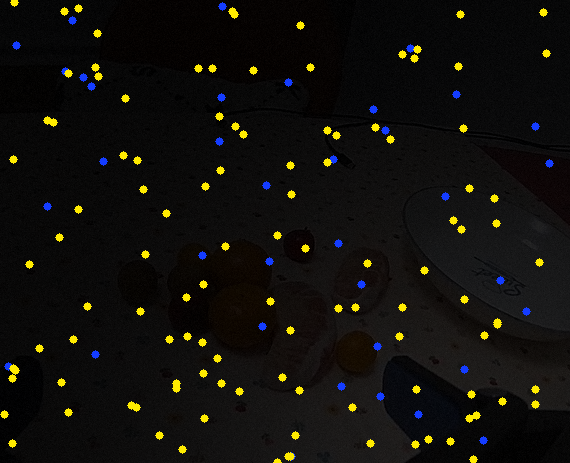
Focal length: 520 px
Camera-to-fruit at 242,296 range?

Maybe 302mm.

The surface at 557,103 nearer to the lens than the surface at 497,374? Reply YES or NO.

NO

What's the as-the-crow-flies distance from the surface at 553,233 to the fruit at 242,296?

It comes to 350mm.

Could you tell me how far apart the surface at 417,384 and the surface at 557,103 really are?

Somewhere around 1235mm.

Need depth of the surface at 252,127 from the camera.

About 630mm.

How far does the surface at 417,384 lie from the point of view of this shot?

Somewhere near 119mm.

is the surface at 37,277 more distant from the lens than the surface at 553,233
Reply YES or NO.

NO

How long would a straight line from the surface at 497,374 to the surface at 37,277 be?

About 328mm apart.

